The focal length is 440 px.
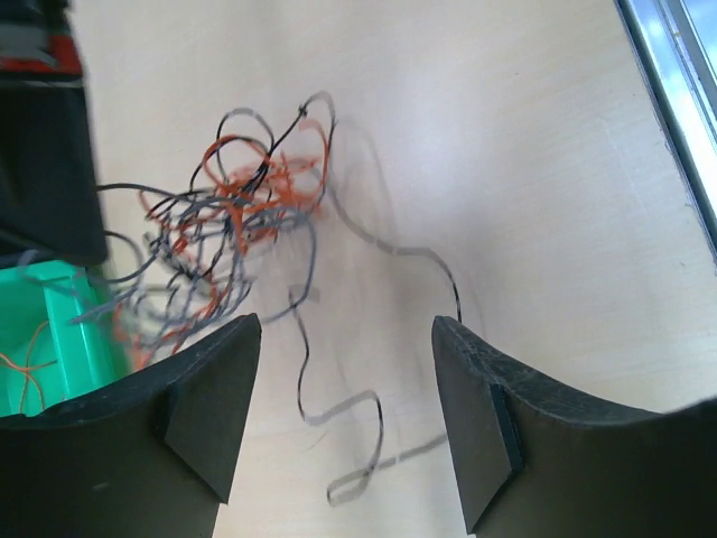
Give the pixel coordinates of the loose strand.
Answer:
(300, 371)

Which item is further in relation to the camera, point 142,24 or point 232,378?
point 142,24

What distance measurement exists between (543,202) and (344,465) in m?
0.18

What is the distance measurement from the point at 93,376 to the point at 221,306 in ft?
0.34

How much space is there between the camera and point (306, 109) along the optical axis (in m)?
0.29

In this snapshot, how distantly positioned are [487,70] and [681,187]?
0.11 metres

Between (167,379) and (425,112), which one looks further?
(425,112)

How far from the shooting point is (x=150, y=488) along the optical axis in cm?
7.5

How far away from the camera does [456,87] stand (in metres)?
0.24

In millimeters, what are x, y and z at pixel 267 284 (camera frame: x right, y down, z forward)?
(-61, 6, 285)

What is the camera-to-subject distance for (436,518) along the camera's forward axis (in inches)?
8.69

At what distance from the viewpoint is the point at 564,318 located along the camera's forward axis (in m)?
0.20

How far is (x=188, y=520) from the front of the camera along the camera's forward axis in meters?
0.09

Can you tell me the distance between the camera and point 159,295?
329mm

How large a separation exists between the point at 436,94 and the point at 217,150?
164 millimetres

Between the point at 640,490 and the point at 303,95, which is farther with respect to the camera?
the point at 303,95

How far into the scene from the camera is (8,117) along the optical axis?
115 mm

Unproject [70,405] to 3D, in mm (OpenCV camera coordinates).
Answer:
(-52, 23, 77)
